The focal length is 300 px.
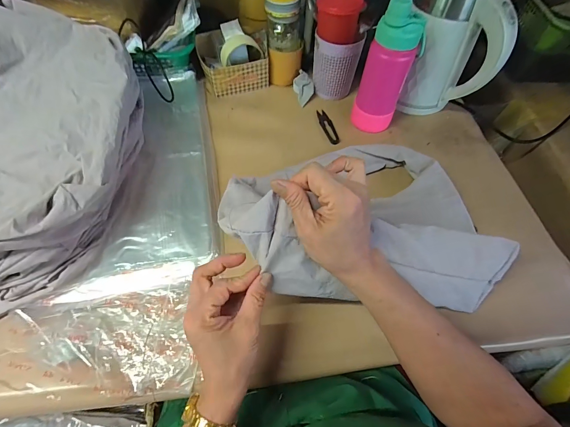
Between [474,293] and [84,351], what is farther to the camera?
[474,293]

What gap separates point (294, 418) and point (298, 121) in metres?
0.49

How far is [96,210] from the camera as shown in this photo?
15.17 inches

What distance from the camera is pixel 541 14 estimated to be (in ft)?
2.06

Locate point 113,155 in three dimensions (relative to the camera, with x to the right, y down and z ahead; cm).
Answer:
(-22.6, -7.6, 39.4)

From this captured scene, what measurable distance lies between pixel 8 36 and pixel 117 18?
7.10 inches

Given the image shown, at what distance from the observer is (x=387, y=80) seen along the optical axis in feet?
1.68

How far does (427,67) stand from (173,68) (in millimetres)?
490

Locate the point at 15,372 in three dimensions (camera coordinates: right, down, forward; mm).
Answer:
(-269, 158, 298)

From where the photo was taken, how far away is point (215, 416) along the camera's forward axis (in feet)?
0.87

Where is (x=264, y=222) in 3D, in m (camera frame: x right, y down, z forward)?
(-0.019, 0.008, 0.280)

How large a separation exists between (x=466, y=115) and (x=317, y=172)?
52.0 cm

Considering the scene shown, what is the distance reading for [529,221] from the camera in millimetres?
485

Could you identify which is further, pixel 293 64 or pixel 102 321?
pixel 293 64

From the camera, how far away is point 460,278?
363mm

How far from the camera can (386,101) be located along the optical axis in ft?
1.76

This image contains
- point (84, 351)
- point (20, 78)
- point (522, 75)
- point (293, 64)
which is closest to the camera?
point (84, 351)

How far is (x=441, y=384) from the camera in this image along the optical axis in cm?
27.6

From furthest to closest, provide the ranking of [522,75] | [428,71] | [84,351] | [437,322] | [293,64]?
[522,75] > [293,64] > [428,71] > [84,351] > [437,322]

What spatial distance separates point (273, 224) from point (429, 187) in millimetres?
299

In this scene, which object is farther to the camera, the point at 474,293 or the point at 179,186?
the point at 179,186

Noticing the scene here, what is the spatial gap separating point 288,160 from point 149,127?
25.6 centimetres

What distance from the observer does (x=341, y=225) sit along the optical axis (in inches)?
9.94
